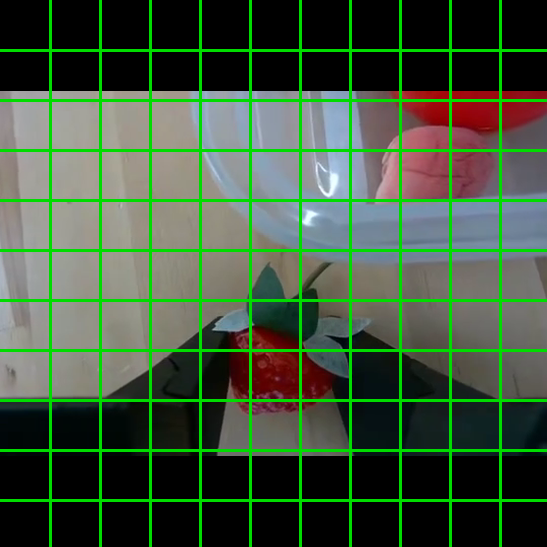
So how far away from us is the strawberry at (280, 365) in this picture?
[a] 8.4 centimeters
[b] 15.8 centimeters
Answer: [a] 8.4 centimeters
